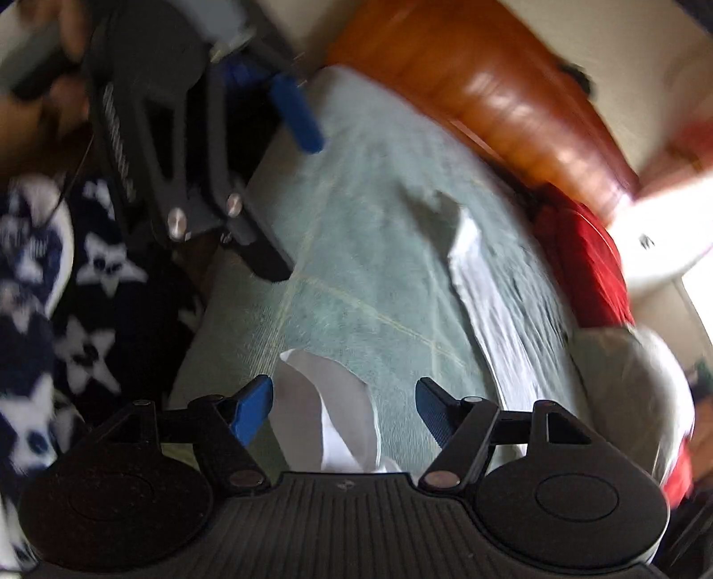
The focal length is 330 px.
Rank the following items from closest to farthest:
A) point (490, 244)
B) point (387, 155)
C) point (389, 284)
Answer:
point (389, 284), point (387, 155), point (490, 244)

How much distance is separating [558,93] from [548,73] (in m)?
0.09

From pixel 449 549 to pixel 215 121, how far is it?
13.0 centimetres

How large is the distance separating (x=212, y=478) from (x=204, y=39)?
148mm

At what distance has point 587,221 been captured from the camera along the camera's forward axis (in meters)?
0.85

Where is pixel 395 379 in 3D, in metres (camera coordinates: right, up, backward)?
(0.038, -0.058, -0.256)

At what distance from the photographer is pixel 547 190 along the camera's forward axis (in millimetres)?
973

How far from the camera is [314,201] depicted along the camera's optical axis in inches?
12.85

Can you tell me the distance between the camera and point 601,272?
2.591ft

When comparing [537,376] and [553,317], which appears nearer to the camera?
[537,376]

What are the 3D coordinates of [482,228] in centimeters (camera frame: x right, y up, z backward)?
(26.1, 15.1, -59.3)

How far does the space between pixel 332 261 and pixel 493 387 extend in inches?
8.64

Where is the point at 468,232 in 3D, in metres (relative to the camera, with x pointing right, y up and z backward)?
(0.176, 0.108, -0.454)

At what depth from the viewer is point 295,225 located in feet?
0.95

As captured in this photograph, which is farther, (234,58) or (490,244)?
(490,244)

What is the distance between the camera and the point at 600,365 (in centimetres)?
53.5

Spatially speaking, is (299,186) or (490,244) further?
(490,244)

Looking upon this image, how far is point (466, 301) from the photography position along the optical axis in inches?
15.24

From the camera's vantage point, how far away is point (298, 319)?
237 mm

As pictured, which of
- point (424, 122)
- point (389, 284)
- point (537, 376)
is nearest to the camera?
point (389, 284)

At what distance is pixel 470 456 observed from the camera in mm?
64

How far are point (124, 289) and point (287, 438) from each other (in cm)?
17.5

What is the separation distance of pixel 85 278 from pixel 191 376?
12.3cm
